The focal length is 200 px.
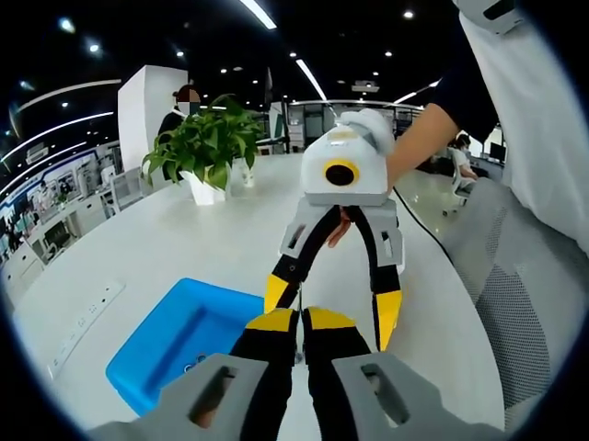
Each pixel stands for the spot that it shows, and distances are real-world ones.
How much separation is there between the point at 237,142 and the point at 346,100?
566.8 cm

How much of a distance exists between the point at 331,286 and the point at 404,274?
114mm

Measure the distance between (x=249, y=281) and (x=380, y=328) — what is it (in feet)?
0.656

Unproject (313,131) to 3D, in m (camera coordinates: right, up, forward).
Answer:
(0.437, 2.612, 5.253)

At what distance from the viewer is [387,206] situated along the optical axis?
0.164m

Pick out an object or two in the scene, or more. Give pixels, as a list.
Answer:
- dark sleeve (465, 92)

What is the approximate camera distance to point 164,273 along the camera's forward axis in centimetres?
28.0

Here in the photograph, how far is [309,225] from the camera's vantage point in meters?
0.183

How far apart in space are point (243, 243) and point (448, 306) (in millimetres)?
362

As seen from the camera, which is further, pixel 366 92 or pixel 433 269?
pixel 366 92

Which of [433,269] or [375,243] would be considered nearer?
[375,243]

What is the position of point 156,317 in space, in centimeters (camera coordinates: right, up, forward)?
(-15.2, -10.4, 14.8)

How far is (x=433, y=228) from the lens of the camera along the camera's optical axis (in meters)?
1.996

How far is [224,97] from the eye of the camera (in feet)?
1.505

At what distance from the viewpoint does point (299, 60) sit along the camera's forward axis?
298.8cm

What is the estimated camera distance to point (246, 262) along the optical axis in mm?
312

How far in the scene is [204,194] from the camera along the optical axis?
1.853 feet

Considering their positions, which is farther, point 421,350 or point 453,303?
point 453,303
